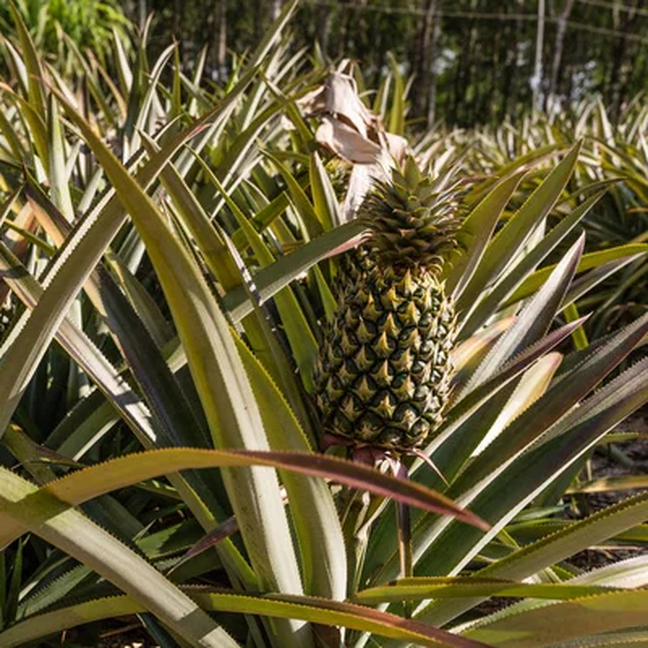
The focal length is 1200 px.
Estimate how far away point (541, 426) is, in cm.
103.5
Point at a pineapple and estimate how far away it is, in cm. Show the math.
Position in the image: (391, 318)
Endpoints: (375, 447), (417, 166)
Apparent size = sqrt((417 - 375)**2 + (447 - 166)**2) = 284 px
True size ~ 24.4 cm
Depth = focal length * true size / apparent size = 1200 * 24.4 / 284 = 103.1 cm
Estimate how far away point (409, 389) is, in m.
1.01
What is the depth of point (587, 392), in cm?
103.8
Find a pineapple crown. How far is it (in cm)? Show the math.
Position in the image: (412, 219)
Endpoints: (409, 269), (413, 159)
Apparent size = sqrt((413 - 409)**2 + (269 - 159)**2) = 110 px
True size ~ 9.5 cm
Depth = focal length * true size / apparent size = 1200 * 9.5 / 110 = 103.6 cm
